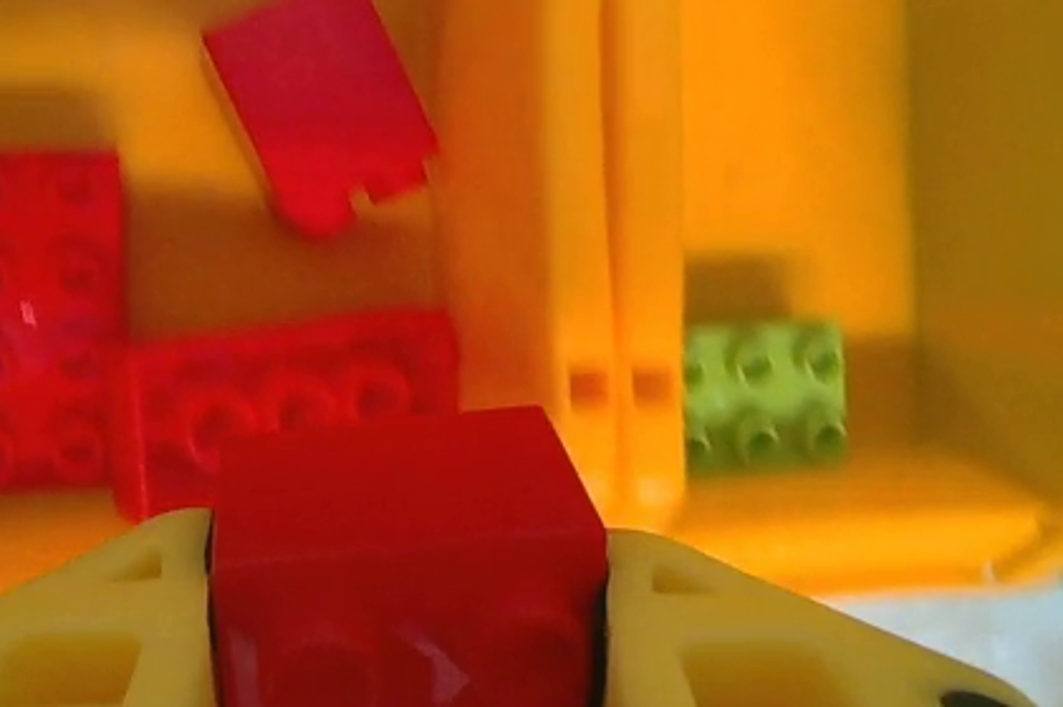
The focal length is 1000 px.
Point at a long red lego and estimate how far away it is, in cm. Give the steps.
Pixel: (31, 223)
Edges: (34, 152), (34, 486)
Apparent span = 486 − 152 = 334 px
Real span ≈ 6.2 cm
Distance = focal length × real span / apparent span = 1000 × 6.2 / 334 = 18.6 cm
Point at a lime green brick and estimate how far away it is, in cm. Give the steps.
Pixel: (766, 382)
Edges: (762, 324), (767, 468)
Apparent span = √((767 − 762)² + (468 − 324)²) = 144 px
Real span ≈ 3.0 cm
Distance = focal length × real span / apparent span = 1000 × 3.0 / 144 = 20.8 cm
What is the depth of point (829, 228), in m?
0.238
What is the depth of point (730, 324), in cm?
23.2
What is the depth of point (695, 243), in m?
0.231
